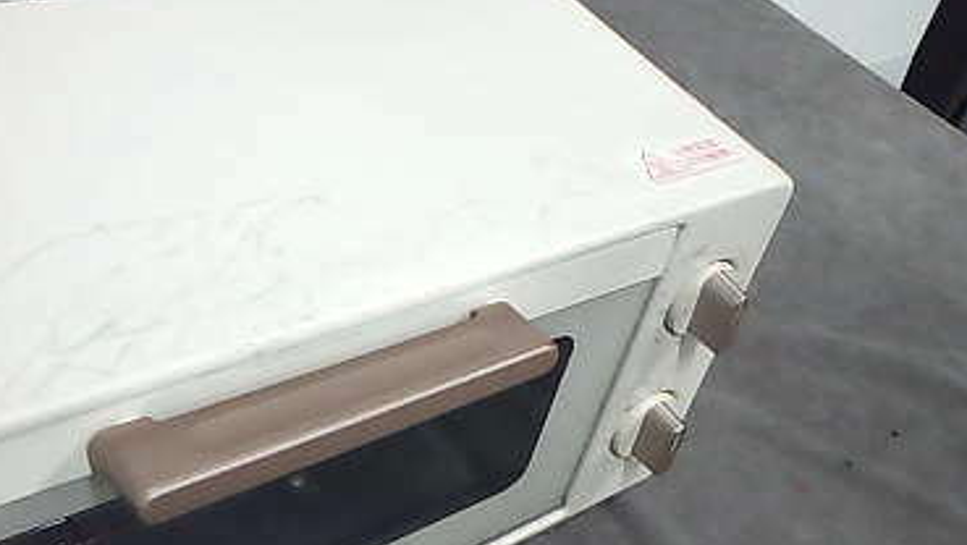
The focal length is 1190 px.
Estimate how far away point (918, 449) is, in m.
0.69
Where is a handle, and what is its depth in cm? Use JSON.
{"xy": [328, 415], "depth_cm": 32.0}
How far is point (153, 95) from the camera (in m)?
0.38
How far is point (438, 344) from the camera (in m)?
0.35
